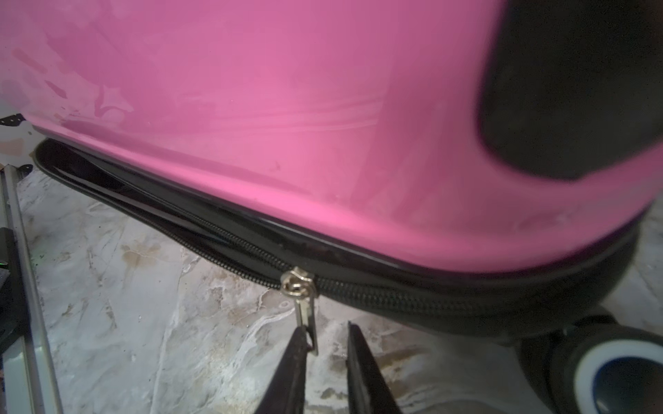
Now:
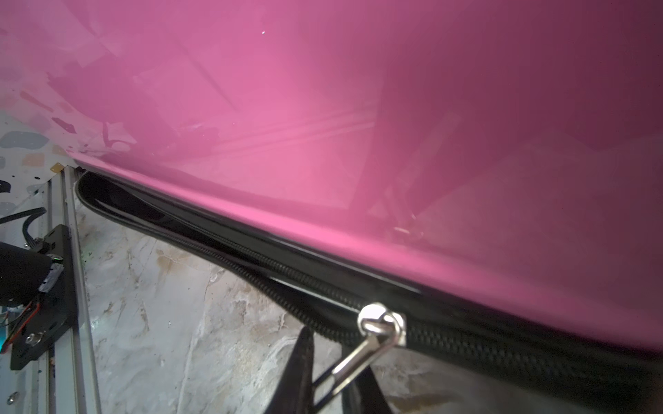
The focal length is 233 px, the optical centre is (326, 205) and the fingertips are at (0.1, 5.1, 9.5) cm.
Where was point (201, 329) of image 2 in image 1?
[175, 320]
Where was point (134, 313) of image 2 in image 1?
[98, 312]
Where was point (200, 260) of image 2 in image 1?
[171, 252]
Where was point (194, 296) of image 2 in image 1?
[166, 288]
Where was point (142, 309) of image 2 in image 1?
[107, 307]
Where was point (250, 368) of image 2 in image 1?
[229, 350]
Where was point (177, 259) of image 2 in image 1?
[146, 253]
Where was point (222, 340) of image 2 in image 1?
[198, 327]
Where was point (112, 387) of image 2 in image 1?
[76, 391]
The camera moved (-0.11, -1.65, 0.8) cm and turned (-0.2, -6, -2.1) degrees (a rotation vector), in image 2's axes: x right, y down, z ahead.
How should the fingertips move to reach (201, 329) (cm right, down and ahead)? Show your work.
In image 1: (175, 320)
Lens distortion: small
With the camera's turn undone = (175, 320) rotated by (0.2, 6, 2.1) degrees = (204, 307)
Shift in y = 307 - 329 = -22 px
Pixels from centre = 307 - 205 = 102 px
Depth = (focal length * move down - pixels from centre * move ahead) / shift = (233 * (-1.65) - 102 * 0.8) / (-22) = (-384.45 - 81.6) / (-22) = -466.05 / (-22) = 21.2 cm
Right of the camera ≈ -11.4 cm
Down from the camera ≈ 10.6 cm
From the fingertips = (right, down, depth) - fingertips = (-11.4, 10.6, 21.2) - (0.1, 5.1, 9.5) = (-11.5, 5.5, 11.7) cm
Is that point where the fingertips would close? no
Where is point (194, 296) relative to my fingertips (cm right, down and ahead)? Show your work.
In image 1: (166, 288)
Lens distortion: small
With the camera's turn undone = (166, 288) rotated by (0.2, 6, 2.1) degrees = (197, 277)
Shift in y = 277 - 296 = -19 px
Pixels from centre = 277 - 205 = 72 px
Depth = (focal length * move down - pixels from centre * move ahead) / shift = (233 * (-1.65) - 72 * 0.8) / (-19) = (-384.45 - 57.6) / (-19) = -442.05 / (-19) = 23.3 cm
Right of the camera ≈ -13.2 cm
Down from the camera ≈ 8.5 cm
From the fingertips = (right, down, depth) - fingertips = (-13.2, 8.5, 23.3) - (0.1, 5.1, 9.5) = (-13.3, 3.4, 13.8) cm
Is that point where the fingertips would close? no
